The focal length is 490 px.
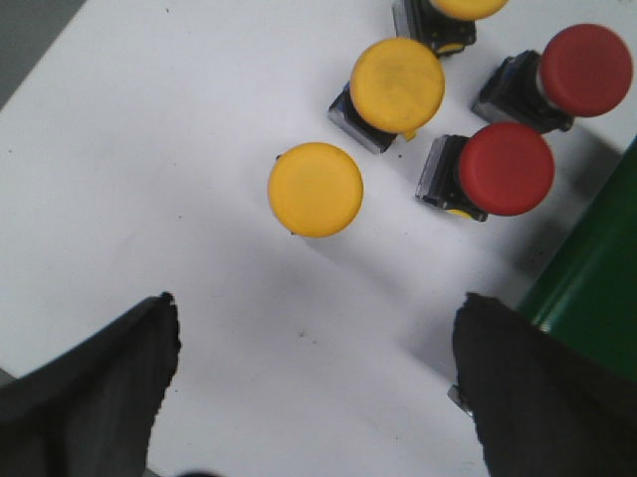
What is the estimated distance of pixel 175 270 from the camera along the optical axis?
0.262 meters

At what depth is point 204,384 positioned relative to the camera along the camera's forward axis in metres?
0.264

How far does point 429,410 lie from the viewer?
0.893 ft

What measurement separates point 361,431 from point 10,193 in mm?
226

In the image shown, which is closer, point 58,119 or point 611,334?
point 611,334

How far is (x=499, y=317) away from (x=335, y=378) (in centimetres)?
18.2

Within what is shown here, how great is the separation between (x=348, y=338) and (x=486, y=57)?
0.172 metres

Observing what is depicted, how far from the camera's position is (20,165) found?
25.6 centimetres

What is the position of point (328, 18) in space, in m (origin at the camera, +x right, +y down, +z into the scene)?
(0.005, -0.107, 0.266)

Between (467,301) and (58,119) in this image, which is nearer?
(467,301)

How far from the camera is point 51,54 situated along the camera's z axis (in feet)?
0.842

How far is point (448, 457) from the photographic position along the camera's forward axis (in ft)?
0.897

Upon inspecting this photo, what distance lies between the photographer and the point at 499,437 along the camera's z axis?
0.098 m

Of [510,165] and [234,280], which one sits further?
[234,280]

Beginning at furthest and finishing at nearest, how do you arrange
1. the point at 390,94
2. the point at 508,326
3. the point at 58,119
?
1. the point at 58,119
2. the point at 390,94
3. the point at 508,326

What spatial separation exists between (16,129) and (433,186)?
216mm

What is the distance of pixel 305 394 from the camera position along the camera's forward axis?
0.878 ft

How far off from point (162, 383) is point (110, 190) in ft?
0.571

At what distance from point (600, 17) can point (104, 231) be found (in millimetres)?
295

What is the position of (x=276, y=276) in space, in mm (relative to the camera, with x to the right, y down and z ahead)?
(-24, 33, 266)

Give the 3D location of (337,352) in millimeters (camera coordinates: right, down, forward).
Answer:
(10, 75, 268)

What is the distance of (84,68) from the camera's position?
25.8cm

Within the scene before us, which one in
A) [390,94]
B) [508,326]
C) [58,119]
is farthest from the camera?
[58,119]
